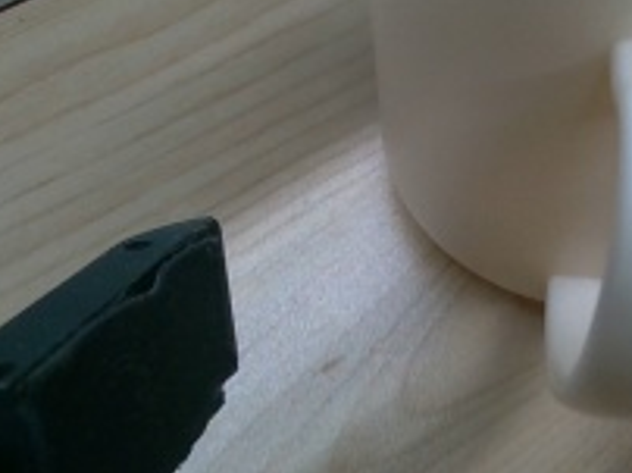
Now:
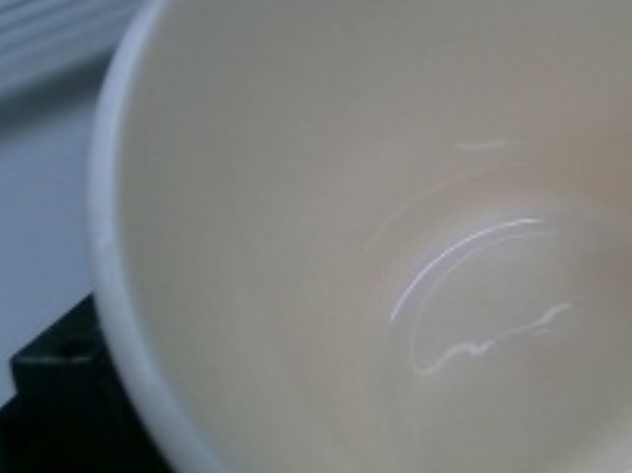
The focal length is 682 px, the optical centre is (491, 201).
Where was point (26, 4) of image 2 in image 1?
out of view
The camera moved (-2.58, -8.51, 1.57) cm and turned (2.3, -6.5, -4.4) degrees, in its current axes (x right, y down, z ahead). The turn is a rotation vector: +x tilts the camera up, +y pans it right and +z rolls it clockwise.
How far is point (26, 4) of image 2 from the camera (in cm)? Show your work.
Same point in image 1: out of view, so can't triangulate
Depth ≈ 20.8 cm
